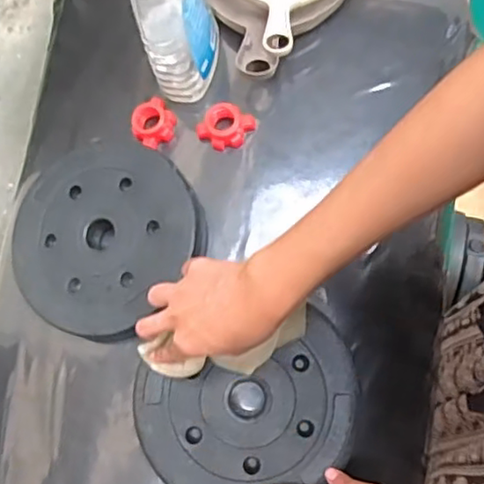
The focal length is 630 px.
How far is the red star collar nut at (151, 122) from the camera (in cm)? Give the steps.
Edges: (154, 96), (154, 149)
Actual size ≈ 5.2 cm
Size in pixels = 149 − 96 = 53 px
Distance = focal length × actual size ÷ size in pixels = 630 × 5.2 ÷ 53 = 61.8 cm
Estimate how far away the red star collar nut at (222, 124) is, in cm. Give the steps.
Edges: (204, 114), (245, 140)
Actual size ≈ 4.7 cm
Size in pixels = √((245 − 204)² + (140 − 114)²) = 49 px
Distance = focal length × actual size ÷ size in pixels = 630 × 4.7 ÷ 49 = 60.4 cm
